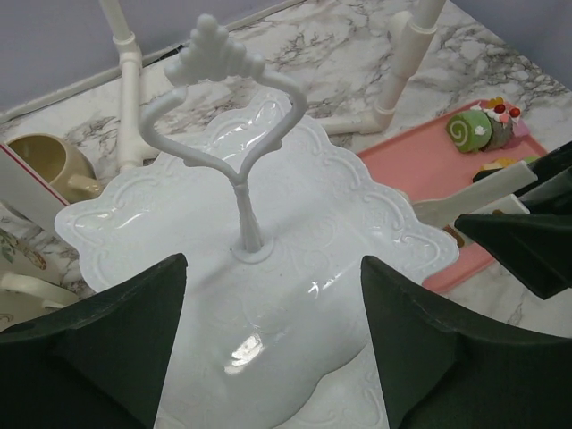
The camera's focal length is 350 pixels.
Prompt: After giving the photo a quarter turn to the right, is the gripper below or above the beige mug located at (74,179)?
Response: Below.

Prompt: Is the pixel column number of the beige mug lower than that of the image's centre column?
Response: Yes.

